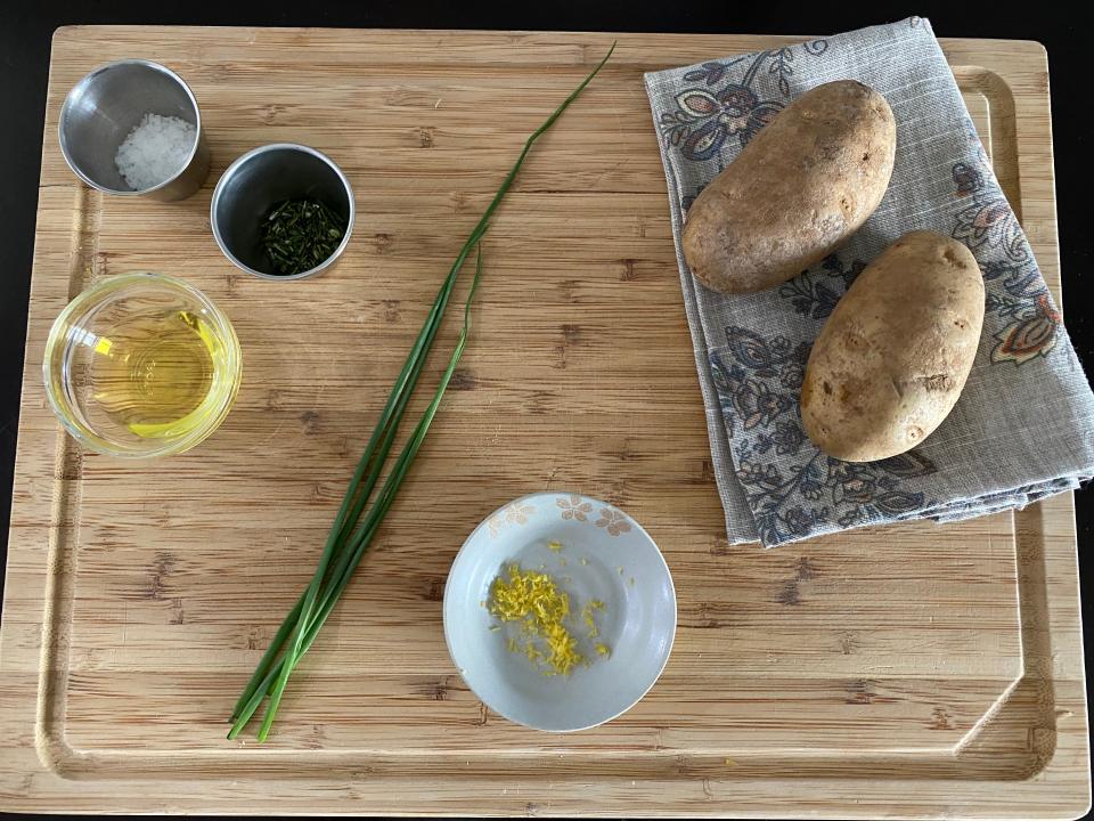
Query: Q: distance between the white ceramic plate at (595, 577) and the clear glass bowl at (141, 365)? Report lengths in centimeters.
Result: 22.5 cm
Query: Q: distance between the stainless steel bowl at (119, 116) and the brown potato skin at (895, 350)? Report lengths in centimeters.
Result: 35.7 cm
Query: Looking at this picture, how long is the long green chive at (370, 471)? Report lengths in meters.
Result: 0.343 m
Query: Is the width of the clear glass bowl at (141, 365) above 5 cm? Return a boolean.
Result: True
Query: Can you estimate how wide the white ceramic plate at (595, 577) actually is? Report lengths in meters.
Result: 0.103 m
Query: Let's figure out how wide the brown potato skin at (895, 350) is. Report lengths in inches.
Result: 2.4 in
